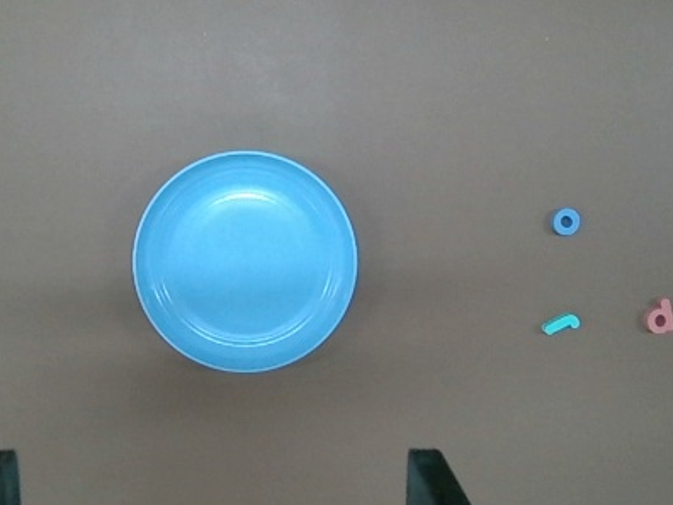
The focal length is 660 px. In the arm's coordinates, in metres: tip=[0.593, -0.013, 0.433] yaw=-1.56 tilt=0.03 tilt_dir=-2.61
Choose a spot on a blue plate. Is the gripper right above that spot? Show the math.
Blue plate: pixel (245, 245)
Where the gripper would land: (238, 228)
Error right in the picture: about 0.007 m
Error up in the picture: about -0.015 m
Picture right, in the arm's axes = (cos(yaw), sin(yaw)) = (cos(-1.56), sin(-1.56)) = (0.011, -1.000)
Picture up, in the arm's axes = (-sin(yaw), cos(yaw)) = (1.000, 0.011)
Move = error right * picture right + error up * picture up = 0.007 * (0.011, -1.000) + (-0.015) * (1.000, 0.011) = (-0.015, -0.007) m
New position = tip + move = (0.593, -0.013) + (-0.015, -0.007) = (0.578, -0.020) m
Distance to move = sqrt((-0.015)^2 + (-0.007)^2) = 0.017 m
Lined up (within 0.02 m)? 0.017 < 0.02, so yes
